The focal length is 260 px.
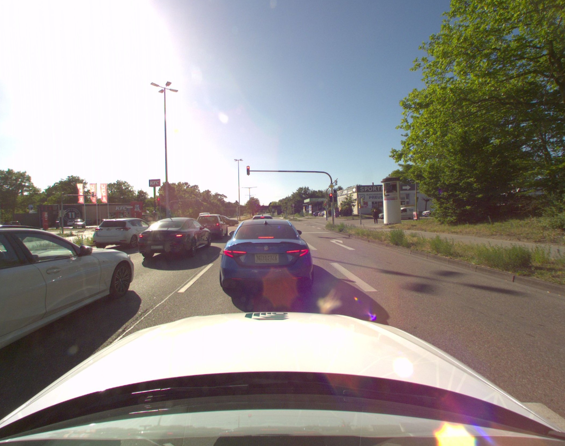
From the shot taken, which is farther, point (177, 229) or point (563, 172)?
point (563, 172)

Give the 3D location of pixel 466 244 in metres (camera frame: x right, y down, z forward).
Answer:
(6.47, 0.72, 9.89)

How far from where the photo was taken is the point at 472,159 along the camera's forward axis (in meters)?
14.9

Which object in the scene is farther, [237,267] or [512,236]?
[512,236]

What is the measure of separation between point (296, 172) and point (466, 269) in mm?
18782

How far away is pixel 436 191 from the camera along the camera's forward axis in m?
16.7

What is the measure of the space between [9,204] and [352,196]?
92.0 metres

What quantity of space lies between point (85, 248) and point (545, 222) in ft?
48.9

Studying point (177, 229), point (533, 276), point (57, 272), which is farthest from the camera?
point (177, 229)

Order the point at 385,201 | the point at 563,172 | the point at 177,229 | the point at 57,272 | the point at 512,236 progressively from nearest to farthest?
the point at 57,272, the point at 177,229, the point at 512,236, the point at 563,172, the point at 385,201

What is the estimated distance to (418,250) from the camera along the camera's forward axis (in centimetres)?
1000

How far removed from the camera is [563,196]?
10365 millimetres

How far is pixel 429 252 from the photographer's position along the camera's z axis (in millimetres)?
9389

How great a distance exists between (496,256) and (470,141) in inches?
401

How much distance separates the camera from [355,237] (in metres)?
16.2

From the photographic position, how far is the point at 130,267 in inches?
197

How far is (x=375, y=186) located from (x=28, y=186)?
9671 centimetres

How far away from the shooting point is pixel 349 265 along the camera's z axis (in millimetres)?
7887

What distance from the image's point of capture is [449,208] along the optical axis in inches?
630

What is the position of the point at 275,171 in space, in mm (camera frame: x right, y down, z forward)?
(-765, -4887, 24671)

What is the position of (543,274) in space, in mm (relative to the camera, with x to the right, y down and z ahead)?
(5421, 1050, 5983)

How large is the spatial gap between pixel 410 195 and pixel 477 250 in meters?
54.6

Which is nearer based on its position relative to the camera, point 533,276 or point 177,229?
point 533,276
